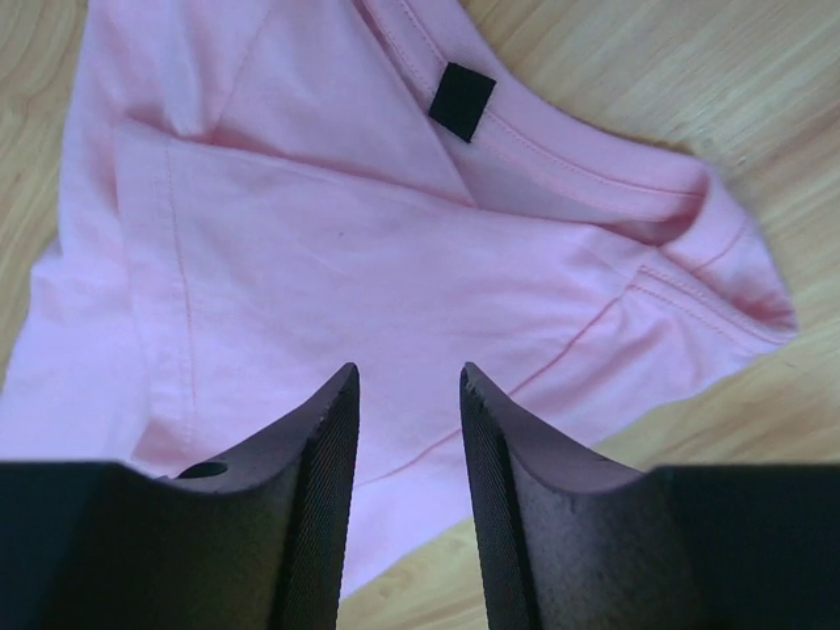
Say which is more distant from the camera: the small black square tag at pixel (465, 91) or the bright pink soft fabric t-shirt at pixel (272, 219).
bright pink soft fabric t-shirt
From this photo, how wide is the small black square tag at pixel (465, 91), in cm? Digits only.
1.5
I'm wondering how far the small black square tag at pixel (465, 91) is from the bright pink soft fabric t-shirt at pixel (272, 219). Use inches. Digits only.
3.4
